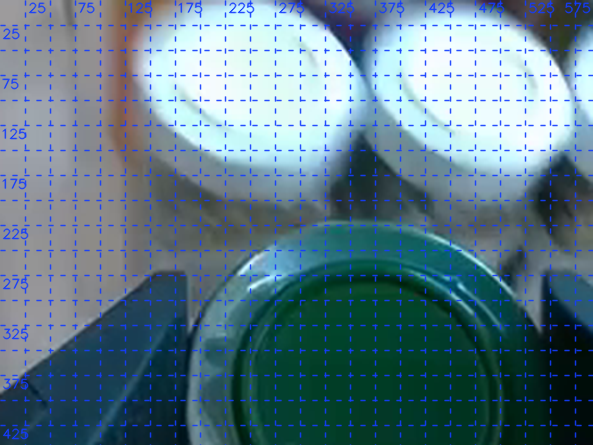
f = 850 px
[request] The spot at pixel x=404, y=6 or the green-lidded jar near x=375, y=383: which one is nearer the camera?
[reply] Should be the green-lidded jar near x=375, y=383.
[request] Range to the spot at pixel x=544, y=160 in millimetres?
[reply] Somewhere near 174 mm.
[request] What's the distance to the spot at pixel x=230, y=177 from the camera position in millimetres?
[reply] The spot at pixel x=230, y=177 sits about 163 mm away.
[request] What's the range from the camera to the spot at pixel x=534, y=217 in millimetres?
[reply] 200 mm from the camera.
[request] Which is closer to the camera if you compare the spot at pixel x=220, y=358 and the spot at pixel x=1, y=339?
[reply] The closer one is the spot at pixel x=220, y=358.
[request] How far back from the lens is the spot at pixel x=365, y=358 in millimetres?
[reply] 96 mm.
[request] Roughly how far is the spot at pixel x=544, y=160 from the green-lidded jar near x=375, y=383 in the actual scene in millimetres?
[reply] About 95 mm apart.
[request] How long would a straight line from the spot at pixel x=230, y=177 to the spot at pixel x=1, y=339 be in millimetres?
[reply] My estimate is 160 mm.
